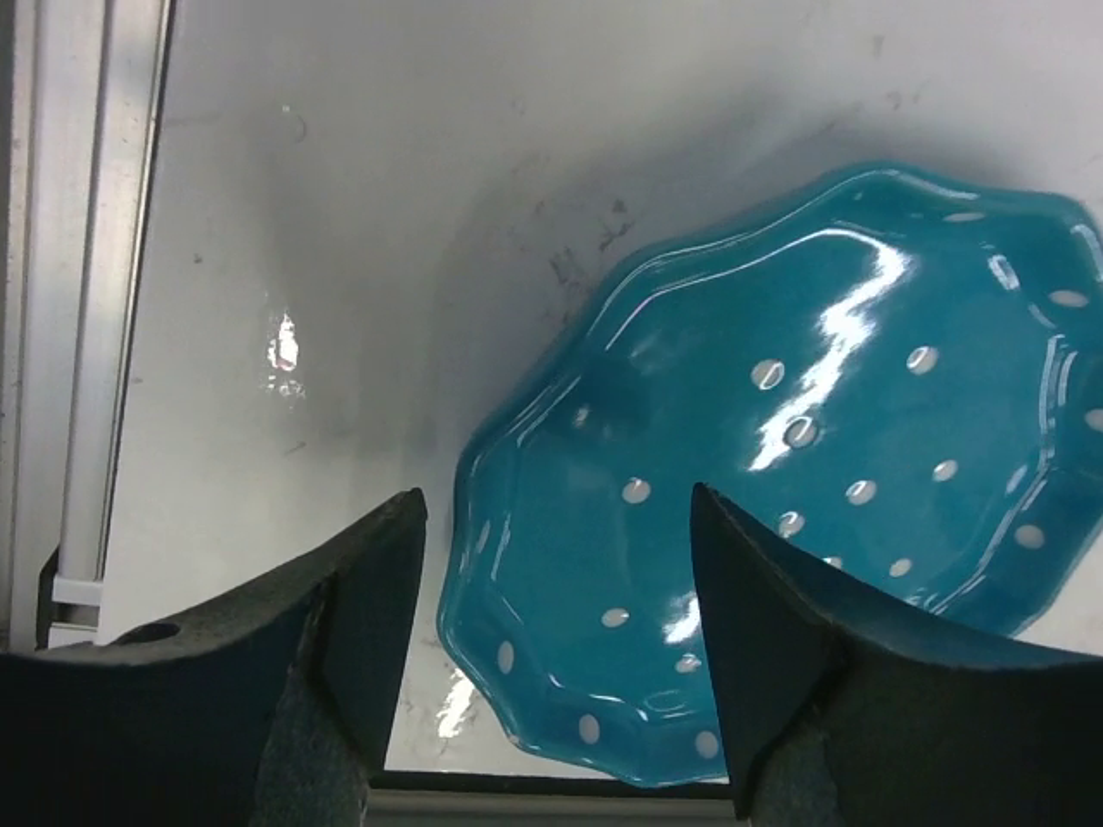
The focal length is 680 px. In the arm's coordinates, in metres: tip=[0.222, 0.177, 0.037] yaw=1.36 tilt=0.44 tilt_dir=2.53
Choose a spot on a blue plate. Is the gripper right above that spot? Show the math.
Blue plate: pixel (864, 357)
Where the gripper would land: (538, 449)
Offset right in the picture ≈ 0.085 m
Offset up in the picture ≈ 0.018 m
Picture right, in the arm's axes = (cos(yaw), sin(yaw)) = (cos(1.36), sin(1.36)) = (0.209, 0.978)
Picture up, in the arm's axes = (-sin(yaw), cos(yaw)) = (-0.978, 0.209)
Move = offset right × picture right + offset up × picture up = 0.085 × (0.209, 0.978) + 0.018 × (-0.978, 0.209) = (0.000, 0.087) m
New position = tip + move = (0.222, 0.177) + (0.000, 0.087) = (0.222, 0.264) m
Distance to move = √(0.000² + 0.087²) = 0.087 m
Lined up (within 0.02 m)? 0.087 ≥ 0.02, so no
